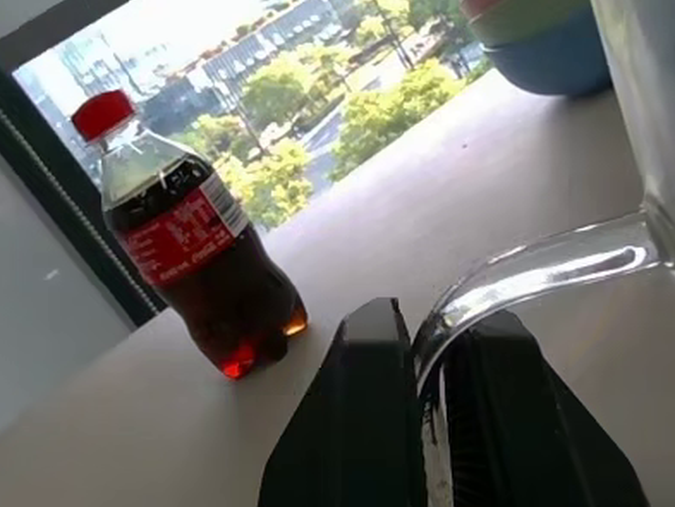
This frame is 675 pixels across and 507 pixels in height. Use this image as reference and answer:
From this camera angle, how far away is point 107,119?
0.327 meters

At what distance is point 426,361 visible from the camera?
84 millimetres

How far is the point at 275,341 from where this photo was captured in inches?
13.80

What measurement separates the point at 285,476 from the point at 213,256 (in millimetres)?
274

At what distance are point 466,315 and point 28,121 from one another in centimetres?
69.2

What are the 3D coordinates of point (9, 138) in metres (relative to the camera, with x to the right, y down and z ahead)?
(-0.327, -0.115, 0.685)

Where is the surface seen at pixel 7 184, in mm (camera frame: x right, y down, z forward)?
(-350, -73, 728)

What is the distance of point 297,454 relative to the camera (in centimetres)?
6.8

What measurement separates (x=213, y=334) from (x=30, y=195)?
48.4 centimetres

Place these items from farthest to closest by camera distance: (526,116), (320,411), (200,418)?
(526,116) > (200,418) > (320,411)

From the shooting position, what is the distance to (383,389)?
2.83 inches

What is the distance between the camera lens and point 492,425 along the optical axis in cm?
6.7

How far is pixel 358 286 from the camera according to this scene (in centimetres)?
37.4

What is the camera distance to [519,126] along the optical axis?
0.444m

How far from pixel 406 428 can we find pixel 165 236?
0.909 ft

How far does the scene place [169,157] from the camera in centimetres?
33.5

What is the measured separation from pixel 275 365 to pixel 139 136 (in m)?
0.132

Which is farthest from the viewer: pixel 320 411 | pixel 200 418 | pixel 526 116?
pixel 526 116

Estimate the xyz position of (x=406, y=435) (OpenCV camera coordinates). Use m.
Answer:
(0.007, 0.018, 0.066)

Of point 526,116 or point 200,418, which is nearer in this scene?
point 200,418

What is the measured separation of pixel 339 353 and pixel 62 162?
70.1 centimetres

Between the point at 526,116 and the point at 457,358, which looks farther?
the point at 526,116
